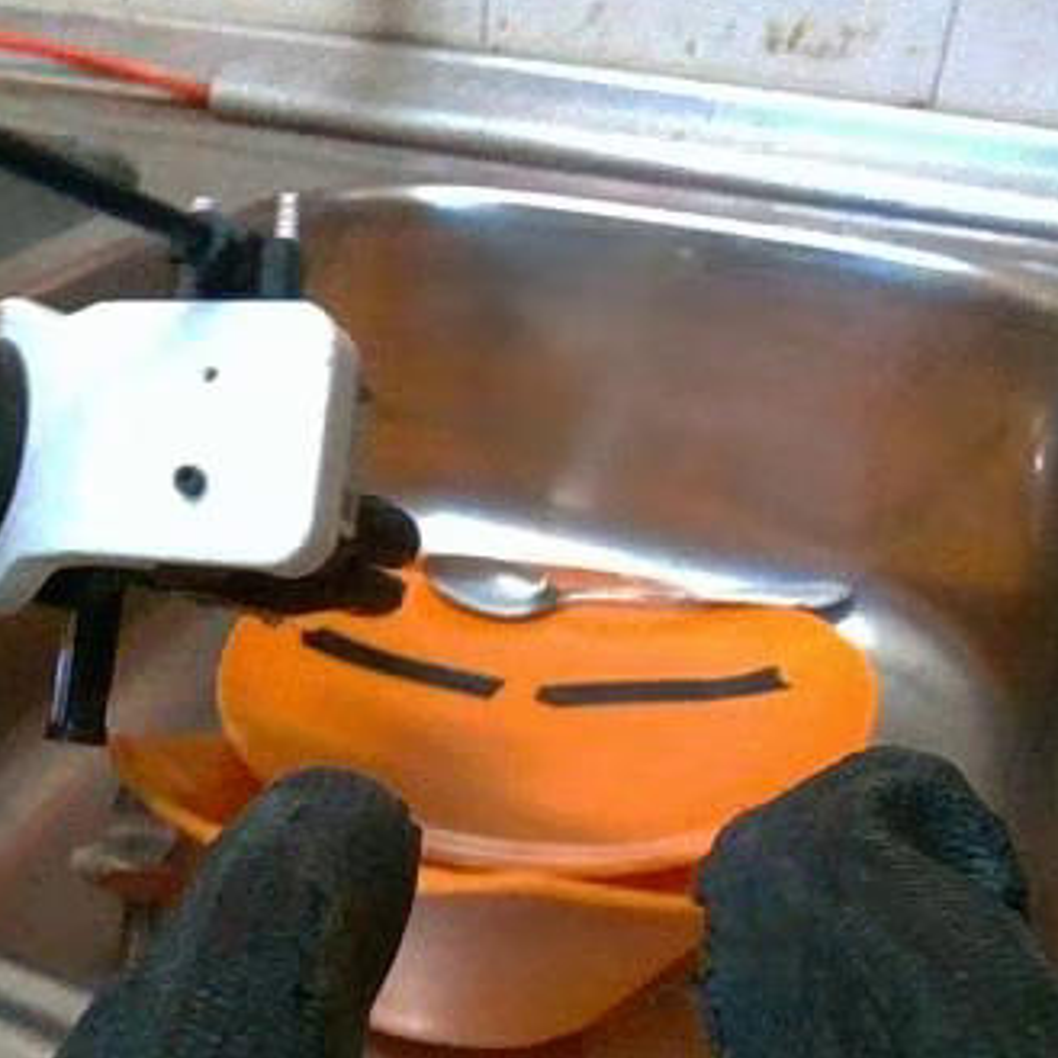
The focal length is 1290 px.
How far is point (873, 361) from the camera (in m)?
0.449
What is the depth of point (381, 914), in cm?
8.9
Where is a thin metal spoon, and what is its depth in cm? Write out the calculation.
Location: (506, 590)
Edge pixels: (427, 584), (845, 609)
Size in pixels = sqrt((845 - 427)^2 + (609 - 584)^2) = 419 px
Physical size ≈ 16.1 cm
Depth = focal length * physical size / size in pixels = 1290 * 16.1 / 419 = 49.6 cm
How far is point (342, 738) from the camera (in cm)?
42.5
